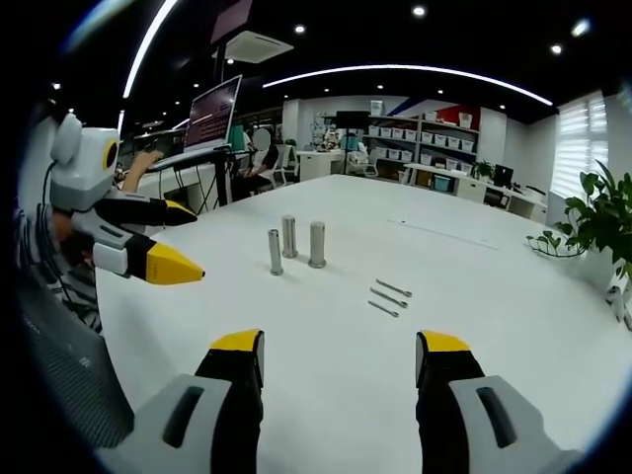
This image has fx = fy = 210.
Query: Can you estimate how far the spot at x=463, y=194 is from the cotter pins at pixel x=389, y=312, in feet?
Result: 8.8 ft.
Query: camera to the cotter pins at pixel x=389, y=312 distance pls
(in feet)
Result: 0.7 ft.
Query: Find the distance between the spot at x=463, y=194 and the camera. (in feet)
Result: 7.3 ft.
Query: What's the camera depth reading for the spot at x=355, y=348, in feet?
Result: 0.6 ft.
